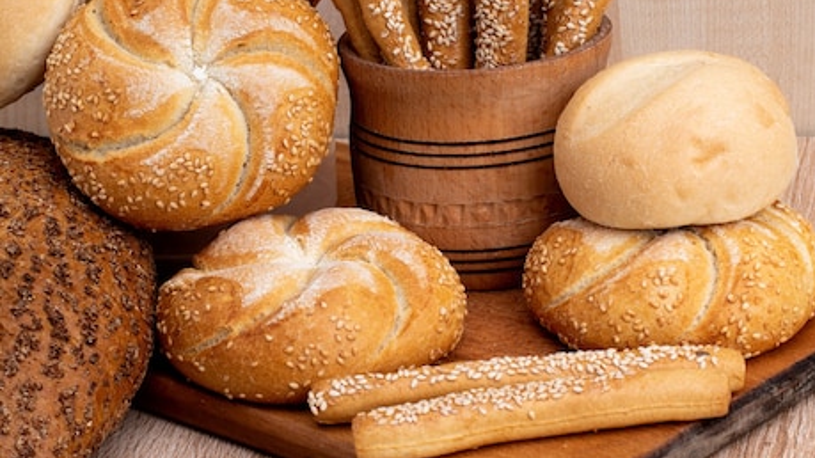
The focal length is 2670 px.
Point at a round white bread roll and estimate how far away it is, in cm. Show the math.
Pixel: (309, 304)
Edge pixels: (157, 325), (462, 283)
Span in pixels = √((462 - 157)² + (325 - 283)²) = 308 px
True span ≈ 10.3 cm
Distance = focal length · true span / span in pixels = 2670 · 10.3 / 308 = 89.3 cm
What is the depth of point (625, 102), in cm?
92.0
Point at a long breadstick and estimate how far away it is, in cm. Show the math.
Pixel: (508, 371)
Edge pixels: (309, 396), (739, 354)
Span in pixels = √((739 - 309)² + (396 - 354)²) = 432 px
True span ≈ 14.0 cm
Distance = focal length · true span / span in pixels = 2670 · 14.0 / 432 = 86.5 cm
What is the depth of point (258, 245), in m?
0.900
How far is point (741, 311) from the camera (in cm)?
89.8
